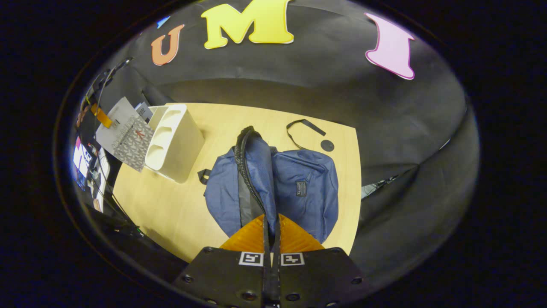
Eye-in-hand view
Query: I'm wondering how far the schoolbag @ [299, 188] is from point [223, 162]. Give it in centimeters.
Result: ~25.8 centimeters
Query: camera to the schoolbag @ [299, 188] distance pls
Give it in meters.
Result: It's roughly 0.382 meters from the lens.
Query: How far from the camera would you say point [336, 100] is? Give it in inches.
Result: It's 17.2 inches away.
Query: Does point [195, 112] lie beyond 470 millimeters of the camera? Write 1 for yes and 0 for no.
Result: 1
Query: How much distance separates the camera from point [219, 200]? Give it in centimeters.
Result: Close to 36.5 centimeters.
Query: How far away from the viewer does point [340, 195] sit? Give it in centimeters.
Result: 39.8 centimeters, roughly.
